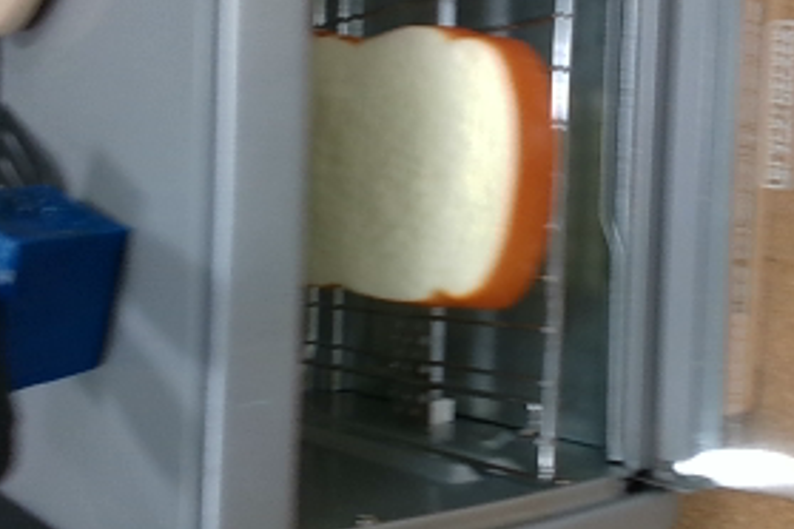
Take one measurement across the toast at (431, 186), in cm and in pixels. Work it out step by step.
Actual size ≈ 10.0 cm
Endpoints: (431, 27), (431, 305)
Size in the image = 305 - 27 = 278 px
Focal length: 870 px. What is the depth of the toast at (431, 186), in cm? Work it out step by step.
Depth = focal length * actual size / size in the image = 870 * 10.0 / 278 = 31.3 cm
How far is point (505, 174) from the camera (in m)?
0.29
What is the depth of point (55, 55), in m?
0.32
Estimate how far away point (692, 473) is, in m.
0.33
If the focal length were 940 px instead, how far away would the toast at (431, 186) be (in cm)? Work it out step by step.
Depth = focal length * actual size / size in the image = 940 * 10.0 / 278 = 33.8 cm
